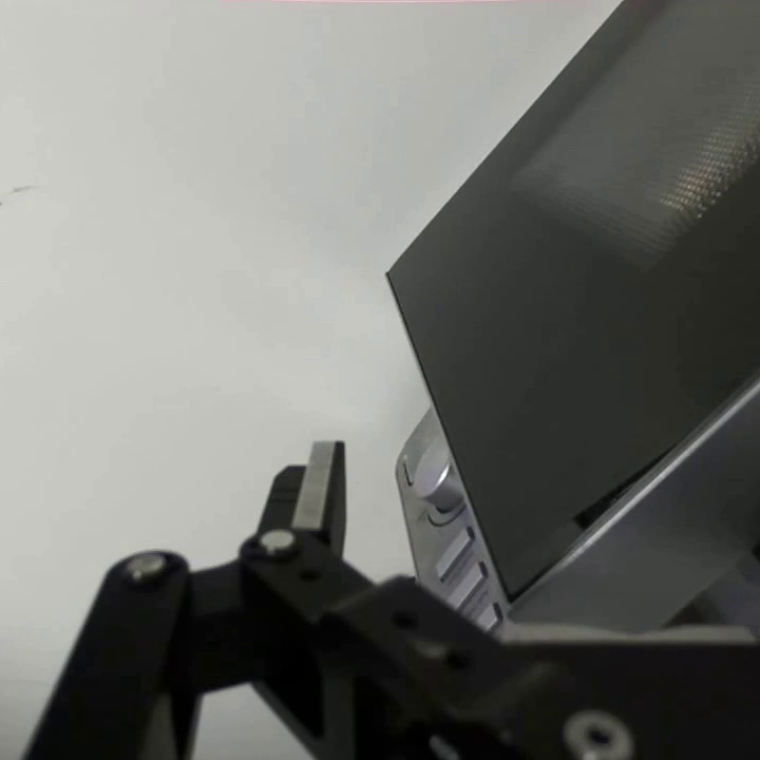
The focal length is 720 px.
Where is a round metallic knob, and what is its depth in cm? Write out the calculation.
Location: (436, 483)
Edges: (423, 452), (447, 512)
Size in the image = √((447 − 423)² + (512 − 452)²) = 65 px
Physical size ≈ 2.8 cm
Distance from the camera = focal length × physical size / size in the image = 720 × 2.8 / 65 = 31.0 cm
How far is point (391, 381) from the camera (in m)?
0.39
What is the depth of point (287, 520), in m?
0.13
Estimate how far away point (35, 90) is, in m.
0.32
